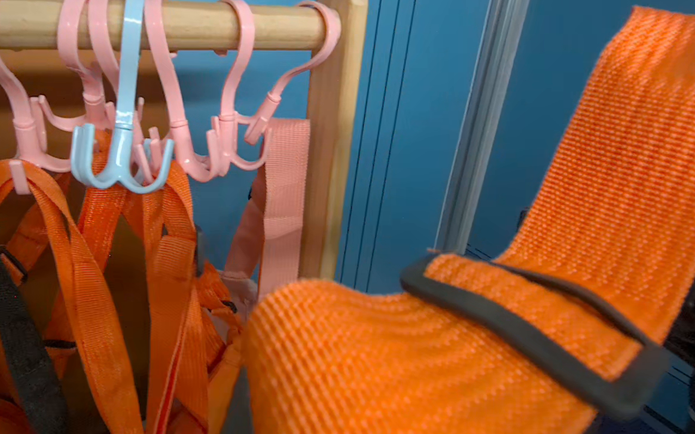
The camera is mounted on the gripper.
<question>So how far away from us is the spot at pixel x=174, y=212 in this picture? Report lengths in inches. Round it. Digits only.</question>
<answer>9</answer>
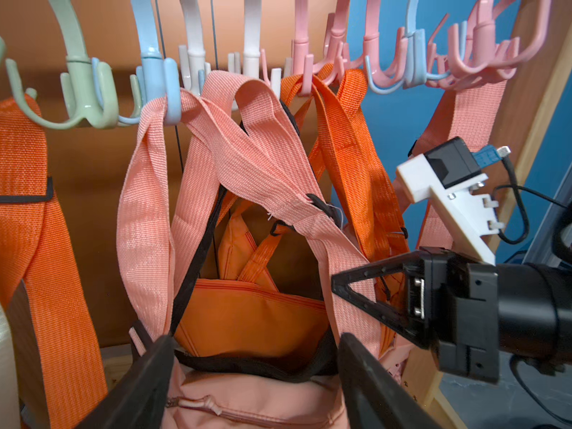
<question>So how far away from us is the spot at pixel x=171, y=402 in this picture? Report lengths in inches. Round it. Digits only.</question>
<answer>11</answer>
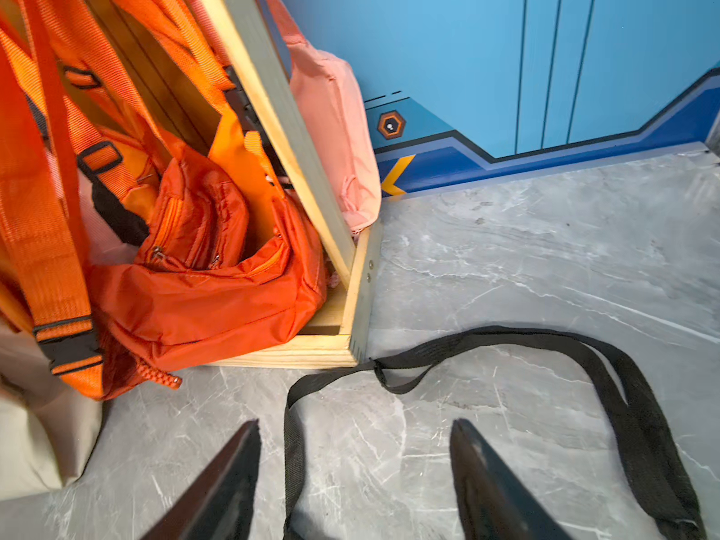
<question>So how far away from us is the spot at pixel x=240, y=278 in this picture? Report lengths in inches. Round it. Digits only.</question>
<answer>15</answer>
